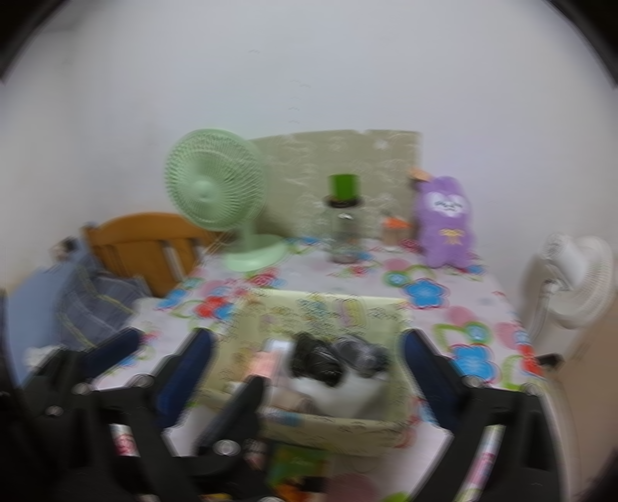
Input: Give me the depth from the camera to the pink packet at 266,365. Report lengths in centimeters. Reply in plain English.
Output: Relative to the camera, the pink packet at 266,365 sits at a depth of 26.6cm.
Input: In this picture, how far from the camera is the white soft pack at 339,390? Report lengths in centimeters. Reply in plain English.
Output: In this image, the depth of the white soft pack at 339,390 is roughly 23.2cm.
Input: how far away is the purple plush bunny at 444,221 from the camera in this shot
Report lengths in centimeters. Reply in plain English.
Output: From the viewpoint of this photo, the purple plush bunny at 444,221 is 44.2cm away.
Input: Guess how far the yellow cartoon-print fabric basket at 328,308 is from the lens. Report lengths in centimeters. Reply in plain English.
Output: The depth of the yellow cartoon-print fabric basket at 328,308 is 28.0cm.
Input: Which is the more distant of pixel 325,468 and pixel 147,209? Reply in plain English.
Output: Seen from the camera, of pixel 325,468 and pixel 147,209 the further one is pixel 147,209.
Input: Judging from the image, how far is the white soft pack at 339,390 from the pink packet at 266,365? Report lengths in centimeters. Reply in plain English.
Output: The straight-line distance between the white soft pack at 339,390 and the pink packet at 266,365 is 9.3cm.
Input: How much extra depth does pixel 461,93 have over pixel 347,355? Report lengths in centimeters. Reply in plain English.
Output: The depth of pixel 461,93 exceeds that of pixel 347,355 by 12.9cm.
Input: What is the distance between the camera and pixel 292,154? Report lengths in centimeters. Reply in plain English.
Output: Along the camera's viewing axis, pixel 292,154 is 56.2cm out.
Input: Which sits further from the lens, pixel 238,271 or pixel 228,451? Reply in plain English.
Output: Between pixel 228,451 and pixel 238,271, the more distant from the lens is pixel 238,271.
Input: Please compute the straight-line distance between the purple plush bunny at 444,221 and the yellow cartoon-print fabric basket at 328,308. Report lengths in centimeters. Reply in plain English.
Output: The purple plush bunny at 444,221 and the yellow cartoon-print fabric basket at 328,308 sit about 34.3cm from each other.
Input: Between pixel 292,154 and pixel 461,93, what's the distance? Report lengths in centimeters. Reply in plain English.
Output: A string stretched from pixel 292,154 to pixel 461,93 would measure 47.5cm.
